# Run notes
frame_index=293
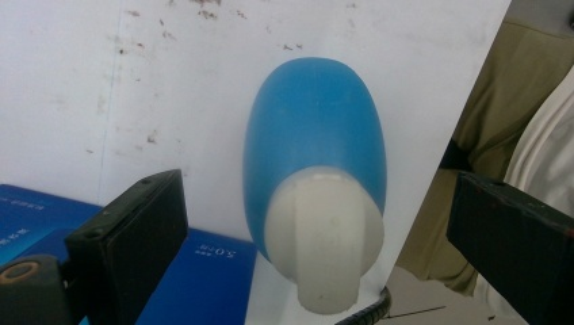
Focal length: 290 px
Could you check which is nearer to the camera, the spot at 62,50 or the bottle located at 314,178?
bottle located at 314,178
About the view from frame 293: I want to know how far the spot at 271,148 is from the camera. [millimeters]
95
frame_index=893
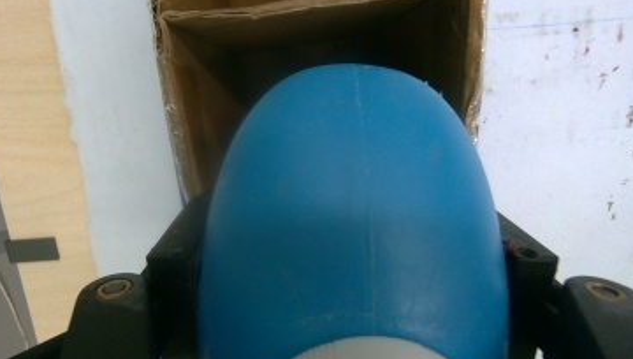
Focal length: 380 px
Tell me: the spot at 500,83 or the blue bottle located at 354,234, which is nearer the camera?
blue bottle located at 354,234
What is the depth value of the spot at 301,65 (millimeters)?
276
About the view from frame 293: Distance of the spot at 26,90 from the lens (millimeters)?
251
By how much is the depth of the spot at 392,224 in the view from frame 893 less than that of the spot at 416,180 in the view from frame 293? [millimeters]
205
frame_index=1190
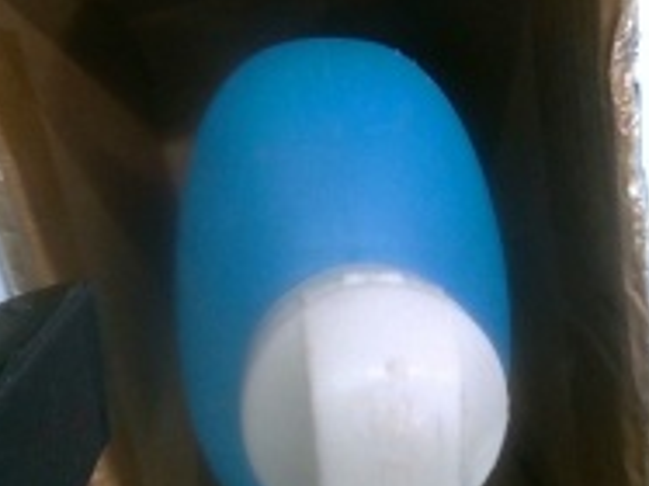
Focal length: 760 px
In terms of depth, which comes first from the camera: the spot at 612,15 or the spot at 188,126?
spot at 612,15
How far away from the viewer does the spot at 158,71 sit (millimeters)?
263
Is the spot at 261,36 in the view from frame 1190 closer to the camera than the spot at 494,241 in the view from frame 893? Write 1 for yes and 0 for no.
0
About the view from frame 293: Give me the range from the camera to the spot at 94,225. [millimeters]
65
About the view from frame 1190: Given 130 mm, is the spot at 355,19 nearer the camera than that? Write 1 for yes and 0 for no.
0
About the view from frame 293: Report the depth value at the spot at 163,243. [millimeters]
83
